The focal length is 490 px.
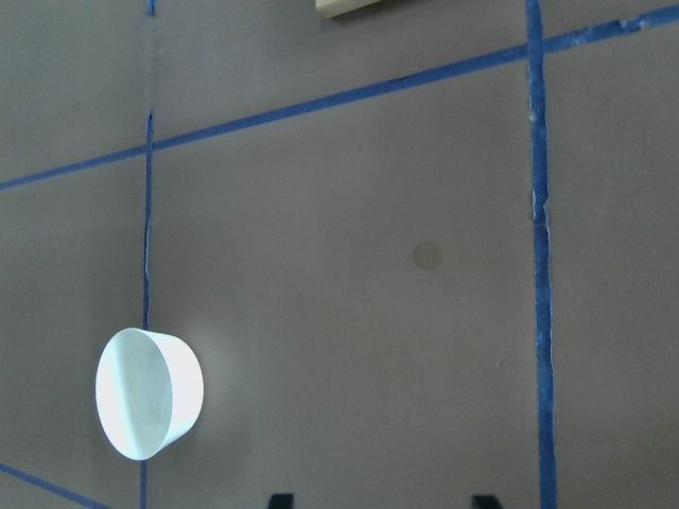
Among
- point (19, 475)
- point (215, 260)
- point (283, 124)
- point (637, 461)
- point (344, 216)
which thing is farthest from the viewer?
point (19, 475)

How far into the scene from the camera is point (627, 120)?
0.290 meters

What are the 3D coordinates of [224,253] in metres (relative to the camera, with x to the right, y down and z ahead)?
(-0.110, 0.001, 0.464)

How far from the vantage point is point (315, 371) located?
0.401 metres

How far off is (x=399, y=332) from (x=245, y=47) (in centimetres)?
30.3

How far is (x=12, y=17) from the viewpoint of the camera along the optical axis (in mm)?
732

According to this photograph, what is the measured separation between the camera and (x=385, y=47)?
1.248 ft

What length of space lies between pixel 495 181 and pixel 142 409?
397 mm

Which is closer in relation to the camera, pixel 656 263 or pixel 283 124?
pixel 656 263

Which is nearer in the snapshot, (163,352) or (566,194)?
(566,194)

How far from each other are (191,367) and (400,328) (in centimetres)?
21.5

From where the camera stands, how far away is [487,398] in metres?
0.326

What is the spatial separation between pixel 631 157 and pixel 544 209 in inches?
2.19

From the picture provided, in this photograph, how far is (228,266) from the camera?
0.459m

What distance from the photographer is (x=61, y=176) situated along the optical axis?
2.066 ft

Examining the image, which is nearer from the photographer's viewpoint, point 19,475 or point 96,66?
point 96,66

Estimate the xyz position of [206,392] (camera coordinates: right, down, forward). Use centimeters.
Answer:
(-12.8, 13.3, 46.7)

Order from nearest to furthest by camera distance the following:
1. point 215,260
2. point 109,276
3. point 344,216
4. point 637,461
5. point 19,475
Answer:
point 637,461
point 344,216
point 215,260
point 109,276
point 19,475

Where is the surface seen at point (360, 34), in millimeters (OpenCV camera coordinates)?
(16, -175, 394)

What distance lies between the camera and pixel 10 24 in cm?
73.5

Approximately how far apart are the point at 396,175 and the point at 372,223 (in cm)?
4.0

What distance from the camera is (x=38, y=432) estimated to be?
2.061ft

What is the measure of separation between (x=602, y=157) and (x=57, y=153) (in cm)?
63.2
